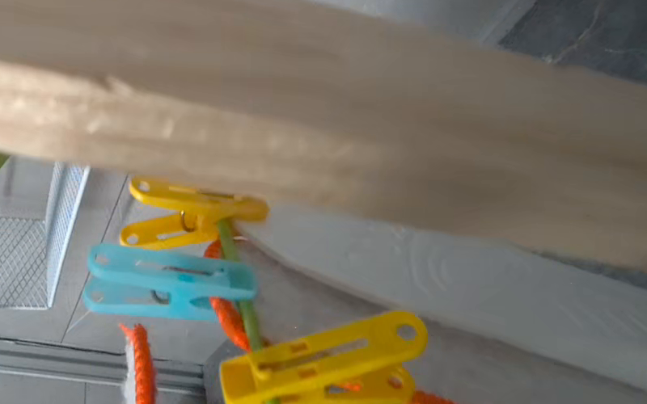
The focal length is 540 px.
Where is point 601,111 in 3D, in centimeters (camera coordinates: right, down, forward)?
(3.5, -1.2, 9.2)

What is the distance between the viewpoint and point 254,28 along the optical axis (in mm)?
66

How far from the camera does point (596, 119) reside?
0.090m

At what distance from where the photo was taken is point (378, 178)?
0.068 m

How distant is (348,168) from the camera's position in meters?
0.066

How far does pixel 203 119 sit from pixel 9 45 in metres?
0.021

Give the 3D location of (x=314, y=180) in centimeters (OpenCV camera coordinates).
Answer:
(-0.2, -0.2, 6.6)

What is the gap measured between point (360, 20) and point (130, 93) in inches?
1.52

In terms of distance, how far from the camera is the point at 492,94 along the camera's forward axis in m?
0.082

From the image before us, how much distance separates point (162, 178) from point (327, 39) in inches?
1.08

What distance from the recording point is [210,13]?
0.064 m

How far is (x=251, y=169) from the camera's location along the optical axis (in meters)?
0.062

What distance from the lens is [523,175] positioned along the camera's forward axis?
74mm

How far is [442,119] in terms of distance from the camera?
0.072 metres

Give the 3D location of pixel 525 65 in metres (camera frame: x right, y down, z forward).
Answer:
(0.026, -0.018, 0.092)
